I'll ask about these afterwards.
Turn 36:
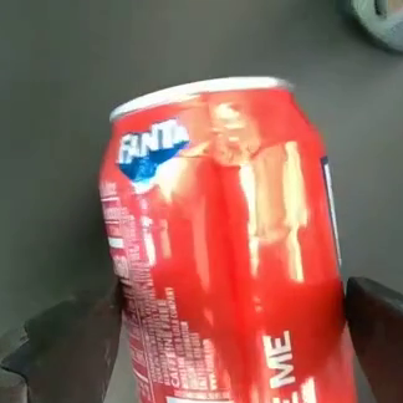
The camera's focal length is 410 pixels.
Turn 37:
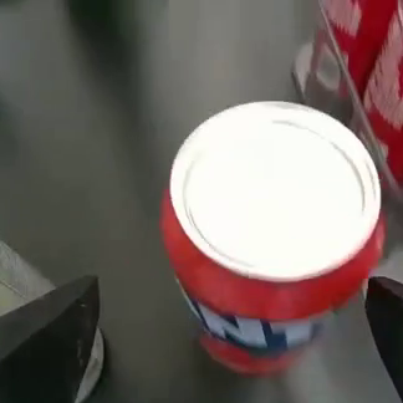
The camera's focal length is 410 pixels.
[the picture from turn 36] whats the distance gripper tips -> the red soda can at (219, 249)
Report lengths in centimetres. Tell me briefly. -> Around 2.6 centimetres to the red soda can at (219, 249).
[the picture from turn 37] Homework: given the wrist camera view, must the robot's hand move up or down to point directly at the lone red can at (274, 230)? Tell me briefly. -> Move the hand up.
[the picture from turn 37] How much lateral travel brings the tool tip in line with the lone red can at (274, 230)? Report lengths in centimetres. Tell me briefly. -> Something like 0.9 centimetres right.
